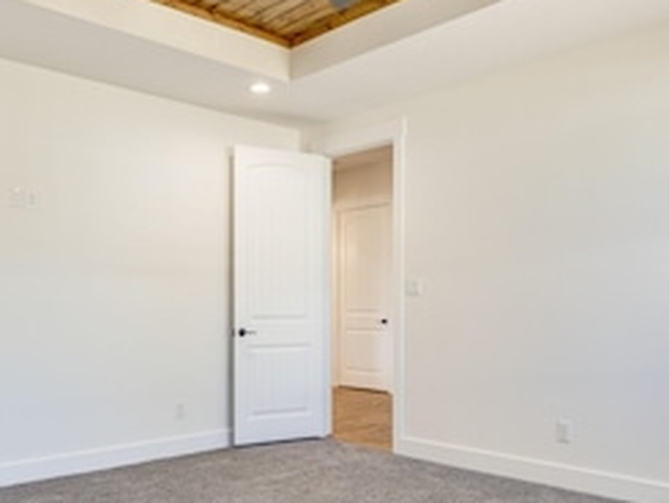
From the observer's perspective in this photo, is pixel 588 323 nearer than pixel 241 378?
Yes

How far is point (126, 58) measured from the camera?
4041 millimetres

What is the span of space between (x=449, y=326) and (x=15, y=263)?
2817mm

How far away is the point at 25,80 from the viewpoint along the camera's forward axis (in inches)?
161

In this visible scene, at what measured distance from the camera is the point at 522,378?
13.5 ft

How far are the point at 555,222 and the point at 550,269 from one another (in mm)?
277

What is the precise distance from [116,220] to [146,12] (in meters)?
1.37

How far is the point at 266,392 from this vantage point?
5.02m

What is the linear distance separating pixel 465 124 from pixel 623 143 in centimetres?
106

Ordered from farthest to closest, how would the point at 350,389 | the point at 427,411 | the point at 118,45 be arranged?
1. the point at 350,389
2. the point at 427,411
3. the point at 118,45

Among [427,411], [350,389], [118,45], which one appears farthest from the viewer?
[350,389]

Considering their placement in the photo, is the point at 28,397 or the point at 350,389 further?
the point at 350,389

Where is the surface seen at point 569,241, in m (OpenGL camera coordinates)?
(1.36, 0.03, -3.99)

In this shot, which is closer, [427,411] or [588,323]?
[588,323]

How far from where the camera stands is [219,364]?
16.3ft

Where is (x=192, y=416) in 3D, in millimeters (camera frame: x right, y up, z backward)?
(-1061, -1237, -4756)

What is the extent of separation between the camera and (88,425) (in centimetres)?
419

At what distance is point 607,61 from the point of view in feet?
12.8

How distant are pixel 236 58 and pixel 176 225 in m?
1.27

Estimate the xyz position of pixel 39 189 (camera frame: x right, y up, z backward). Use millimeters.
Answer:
(-1852, 362, -4104)

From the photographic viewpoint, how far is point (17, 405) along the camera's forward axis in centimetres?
388

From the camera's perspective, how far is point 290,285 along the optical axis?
5276 mm

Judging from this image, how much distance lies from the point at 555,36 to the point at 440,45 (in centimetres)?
62
